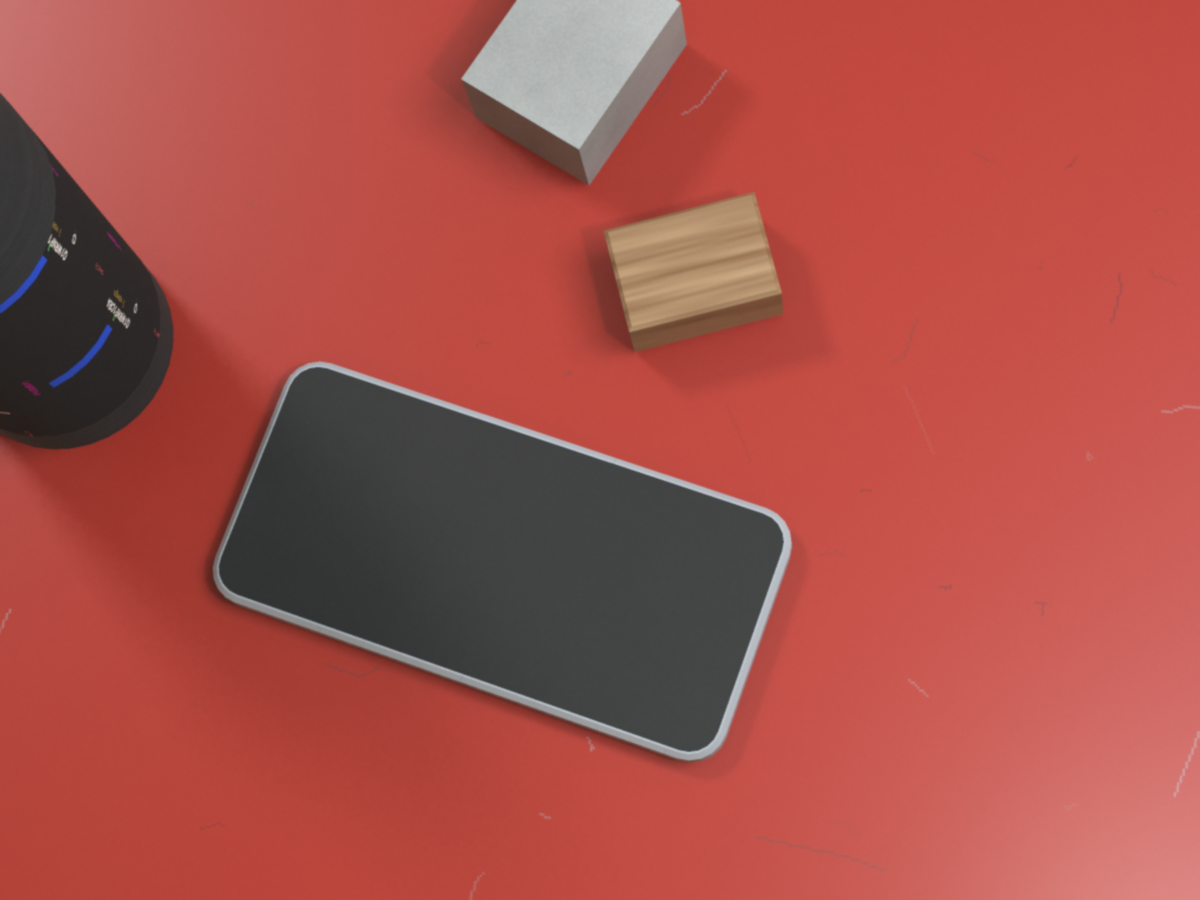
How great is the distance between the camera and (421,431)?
2.347 ft

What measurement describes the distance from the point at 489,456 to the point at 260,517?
66 mm

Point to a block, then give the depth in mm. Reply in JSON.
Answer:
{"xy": [574, 75], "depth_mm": 716}

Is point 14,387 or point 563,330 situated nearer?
point 14,387

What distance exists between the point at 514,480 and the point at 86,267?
13.3 centimetres

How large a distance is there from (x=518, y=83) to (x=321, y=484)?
0.12 m

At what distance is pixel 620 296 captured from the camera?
27.83 inches

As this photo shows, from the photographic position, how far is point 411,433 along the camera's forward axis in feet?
2.35

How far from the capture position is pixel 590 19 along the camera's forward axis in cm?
71.9

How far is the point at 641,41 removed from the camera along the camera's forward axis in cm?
71.6

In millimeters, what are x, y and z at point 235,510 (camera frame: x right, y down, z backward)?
(-102, 17, -716)

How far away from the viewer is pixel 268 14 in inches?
29.96

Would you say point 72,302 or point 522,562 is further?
point 522,562

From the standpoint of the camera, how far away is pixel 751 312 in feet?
2.34

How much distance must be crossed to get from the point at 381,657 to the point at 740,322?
5.40 inches

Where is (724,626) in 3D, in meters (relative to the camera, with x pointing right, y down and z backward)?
(0.034, 0.048, -0.694)

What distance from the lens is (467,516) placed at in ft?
2.32
